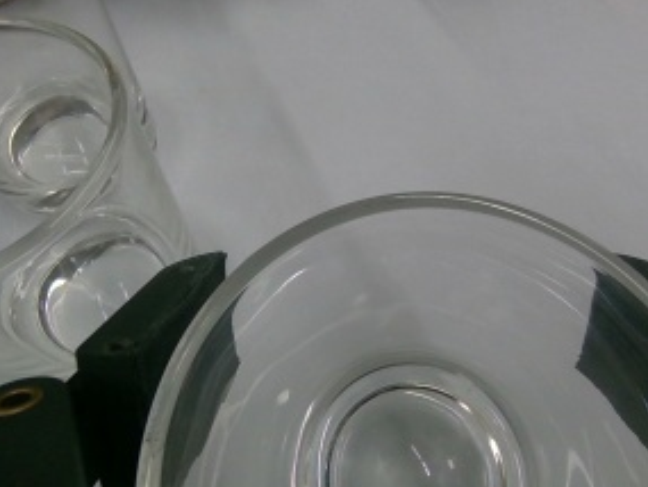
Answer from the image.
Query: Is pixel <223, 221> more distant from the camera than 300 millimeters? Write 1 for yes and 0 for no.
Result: 0
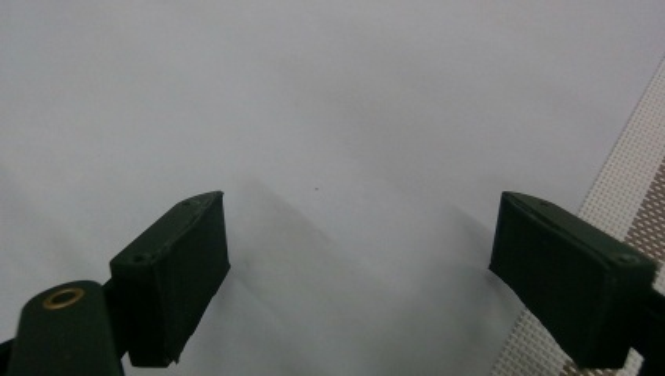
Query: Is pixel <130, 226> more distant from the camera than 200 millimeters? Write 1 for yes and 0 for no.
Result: 0
